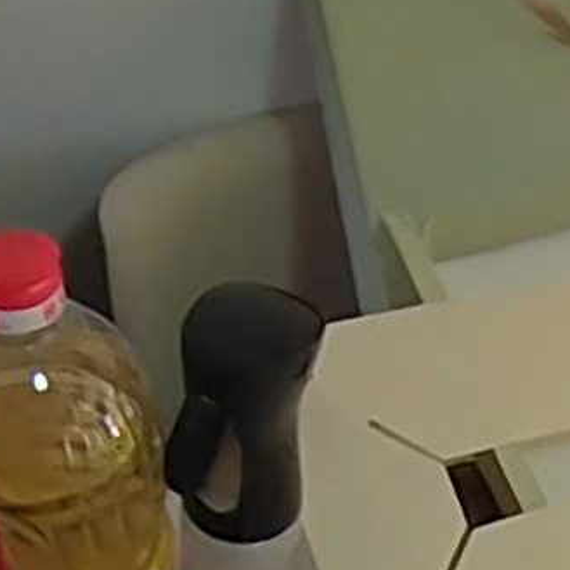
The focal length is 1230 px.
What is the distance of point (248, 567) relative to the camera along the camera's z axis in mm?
562

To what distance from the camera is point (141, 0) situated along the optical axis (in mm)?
901

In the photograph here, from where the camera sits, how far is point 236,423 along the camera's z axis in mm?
472

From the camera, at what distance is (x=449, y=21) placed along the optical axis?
82.5 cm

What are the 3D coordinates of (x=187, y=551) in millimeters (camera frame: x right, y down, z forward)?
(-44, 122, 555)

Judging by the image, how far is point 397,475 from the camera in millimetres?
569

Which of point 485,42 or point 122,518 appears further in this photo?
point 485,42

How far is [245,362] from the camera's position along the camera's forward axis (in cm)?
47.1

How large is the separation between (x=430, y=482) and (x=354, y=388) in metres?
0.06

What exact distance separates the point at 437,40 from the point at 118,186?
237 millimetres

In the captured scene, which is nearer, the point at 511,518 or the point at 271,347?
the point at 271,347

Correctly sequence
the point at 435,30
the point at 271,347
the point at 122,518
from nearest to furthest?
the point at 271,347 < the point at 122,518 < the point at 435,30

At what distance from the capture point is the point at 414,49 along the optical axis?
834 mm

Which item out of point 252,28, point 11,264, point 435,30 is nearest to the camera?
point 11,264

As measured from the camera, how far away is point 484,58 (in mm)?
832

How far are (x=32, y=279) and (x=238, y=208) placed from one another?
0.46 m

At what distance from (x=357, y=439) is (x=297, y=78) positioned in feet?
1.48

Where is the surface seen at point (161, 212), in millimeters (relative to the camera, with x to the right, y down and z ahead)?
(-86, -51, 864)

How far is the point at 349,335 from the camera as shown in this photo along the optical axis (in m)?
0.61

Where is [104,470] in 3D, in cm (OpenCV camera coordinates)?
(-7.4, 7.7, 50.5)

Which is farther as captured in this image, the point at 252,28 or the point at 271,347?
the point at 252,28

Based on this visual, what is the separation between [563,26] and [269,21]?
21.8 cm

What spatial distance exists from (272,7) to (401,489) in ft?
1.48
